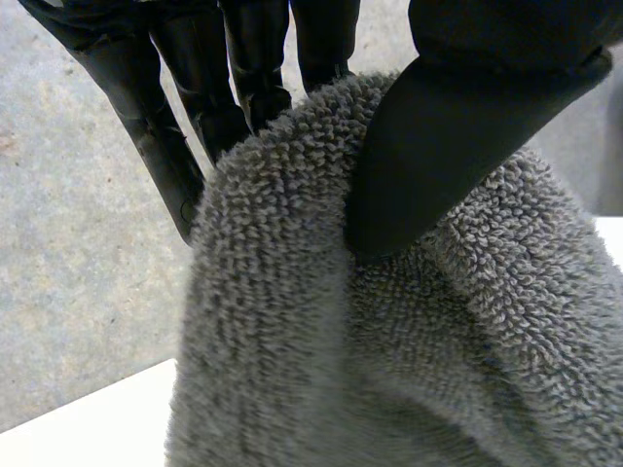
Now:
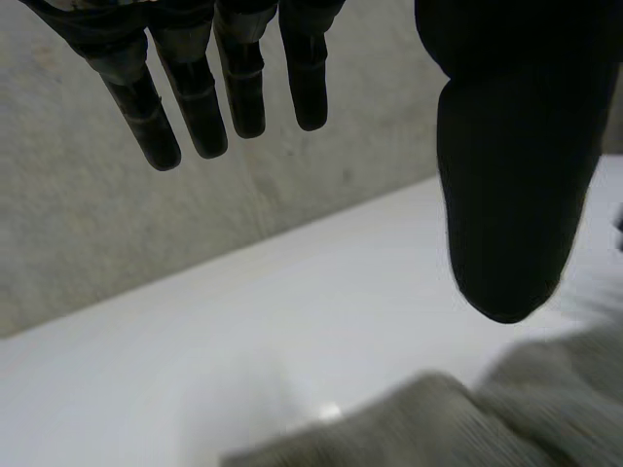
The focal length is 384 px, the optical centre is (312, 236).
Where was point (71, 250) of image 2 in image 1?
[20, 350]
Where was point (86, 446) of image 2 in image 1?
out of view
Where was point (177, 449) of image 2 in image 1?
out of view
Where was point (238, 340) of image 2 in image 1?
out of view
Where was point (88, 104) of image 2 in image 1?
[48, 187]
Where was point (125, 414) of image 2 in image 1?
out of view
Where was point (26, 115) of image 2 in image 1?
out of view
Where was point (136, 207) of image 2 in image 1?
[100, 296]
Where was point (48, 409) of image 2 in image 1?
out of view
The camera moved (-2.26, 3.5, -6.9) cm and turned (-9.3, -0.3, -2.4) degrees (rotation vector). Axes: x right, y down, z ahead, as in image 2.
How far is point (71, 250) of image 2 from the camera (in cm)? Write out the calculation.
Match in image 1: (20, 350)
Lens distortion: small
Without the rotation = (20, 350) rotated by (9.3, 0.3, 2.4) degrees = (29, 273)
Parallax in x = 29 - 71 = -42 px
Pixels from centre = 29 - 312 = -283 px
Depth = (focal length * move right - pixels from centre * move ahead) / parallax = (384 * (-2.26) - (-283) * (-6.9)) / (-42) = (-867.84 - 1952.7) / (-42) = -2820.54 / (-42) = 67.2 cm
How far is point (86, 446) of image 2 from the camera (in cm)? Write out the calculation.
Match in image 1: out of view, so can't triangulate
Estimated depth ≈ 35.4 cm
